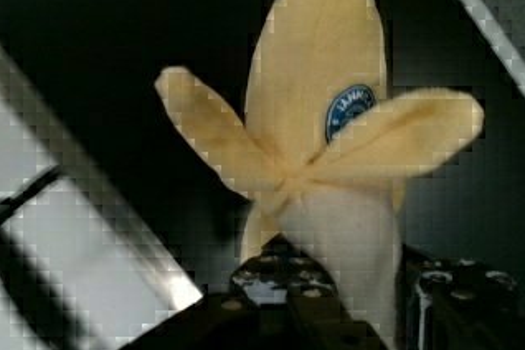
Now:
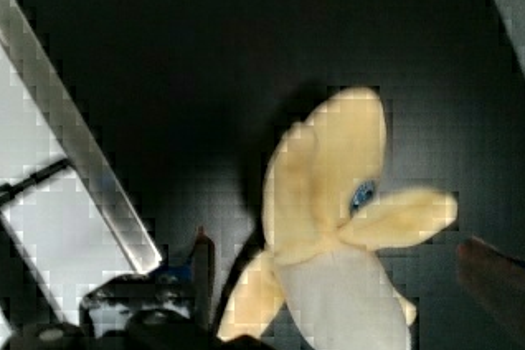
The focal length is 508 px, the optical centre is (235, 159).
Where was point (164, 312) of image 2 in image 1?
on the gripper
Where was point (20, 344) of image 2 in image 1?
on the gripper
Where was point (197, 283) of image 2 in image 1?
on the gripper
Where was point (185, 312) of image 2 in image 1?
on the gripper
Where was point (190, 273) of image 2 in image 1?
on the gripper
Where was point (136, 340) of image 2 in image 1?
on the gripper
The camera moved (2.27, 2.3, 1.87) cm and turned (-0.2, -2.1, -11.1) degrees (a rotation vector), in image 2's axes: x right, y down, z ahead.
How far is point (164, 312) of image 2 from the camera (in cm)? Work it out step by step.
In image 1: it moves with the camera, so can't triangulate
Depth ≈ 10.2 cm
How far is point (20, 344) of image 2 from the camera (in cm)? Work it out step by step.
In image 1: it moves with the camera, so can't triangulate
Depth ≈ 9.0 cm
